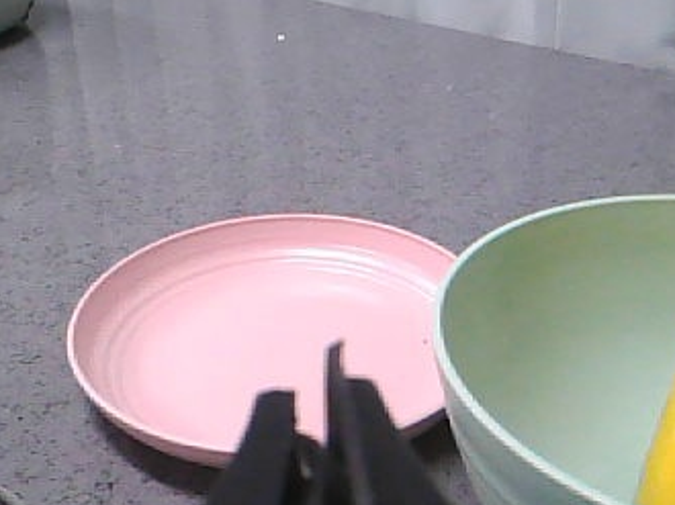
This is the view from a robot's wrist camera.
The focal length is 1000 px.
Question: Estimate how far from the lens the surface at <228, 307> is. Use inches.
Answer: 20.6in

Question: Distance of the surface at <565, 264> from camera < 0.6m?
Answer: yes

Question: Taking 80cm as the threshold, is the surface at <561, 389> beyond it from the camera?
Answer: no

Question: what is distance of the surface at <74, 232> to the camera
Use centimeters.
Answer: 60.9cm

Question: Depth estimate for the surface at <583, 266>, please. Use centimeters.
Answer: 41.3cm

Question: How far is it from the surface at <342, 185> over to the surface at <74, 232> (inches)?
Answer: 6.9in

